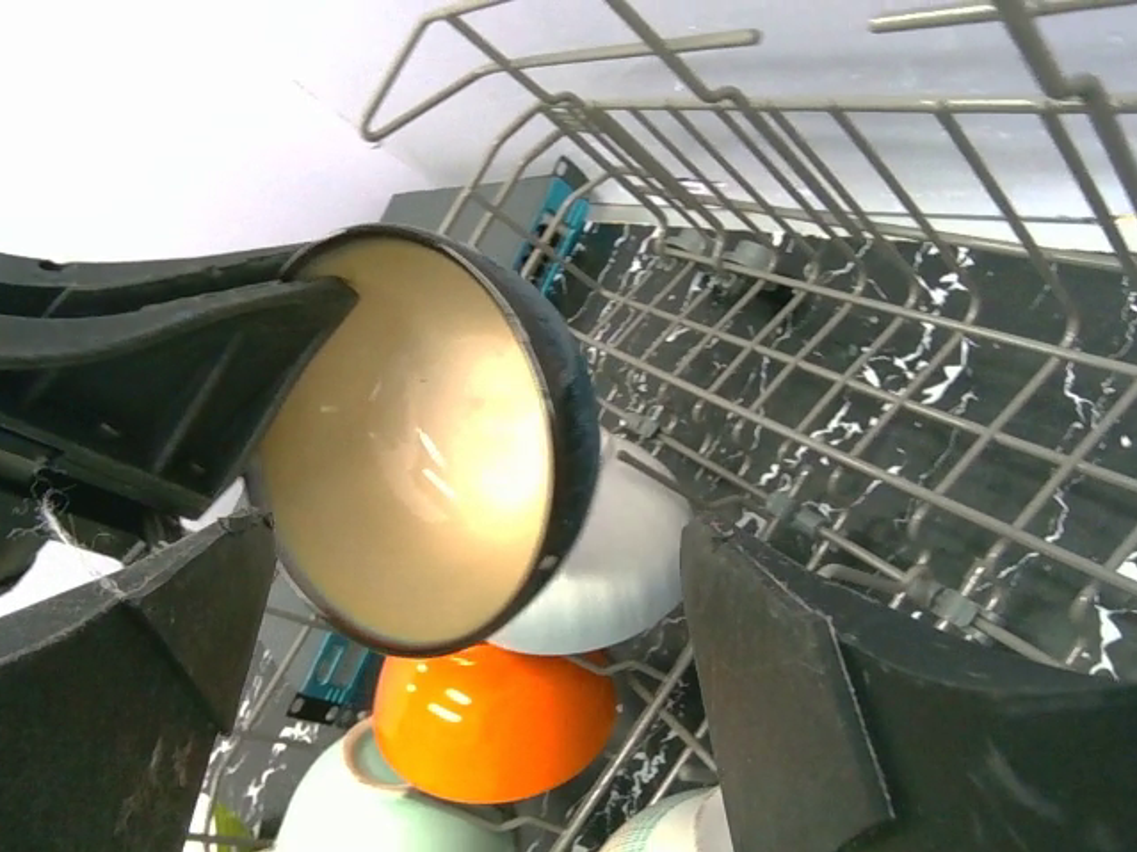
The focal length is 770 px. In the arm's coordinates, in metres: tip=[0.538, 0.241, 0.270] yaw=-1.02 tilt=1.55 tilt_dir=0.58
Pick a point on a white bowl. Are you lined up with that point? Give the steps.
White bowl: pixel (612, 591)
Going straight down, the gripper lands at: (961, 763)
Gap right in the image ≈ -0.077 m
Gap up in the image ≈ 0.065 m
Image right, in the arm's axes = (cos(yaw), sin(yaw)) = (cos(-1.02), sin(-1.02)) = (0.523, -0.852)
Image up, in the arm's axes = (-sin(yaw), cos(yaw)) = (0.852, 0.523)
Move = gap right * image right + gap up * image up = -0.077 * (0.523, -0.852) + 0.065 * (0.852, 0.523) = (0.015, 0.100) m
Goal = tip + move = (0.538, 0.241) + (0.015, 0.100) = (0.553, 0.341) m
Length of the move = sqrt(0.015^2 + 0.100^2) = 0.101 m
Lined up (within 0.02 m)? 0.101 >= 0.02, so no
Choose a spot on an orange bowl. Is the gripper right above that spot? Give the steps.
Orange bowl: pixel (491, 715)
Going straight down, the gripper lands at: (961, 763)
Gap right in the image ≈ -0.144 m
Gap up in the image ≈ 0.030 m
Image right, in the arm's axes = (cos(yaw), sin(yaw)) = (cos(-1.02), sin(-1.02)) = (0.523, -0.852)
Image up, in the arm's axes = (-sin(yaw), cos(yaw)) = (0.852, 0.523)
Move = gap right * image right + gap up * image up = -0.144 * (0.523, -0.852) + 0.030 * (0.852, 0.523) = (-0.050, 0.138) m
Goal = tip + move = (0.538, 0.241) + (-0.050, 0.138) = (0.488, 0.379) m
Length of the move = sqrt((-0.050)^2 + 0.138^2) = 0.147 m
Lined up (within 0.02 m)? 0.147 >= 0.02, so no
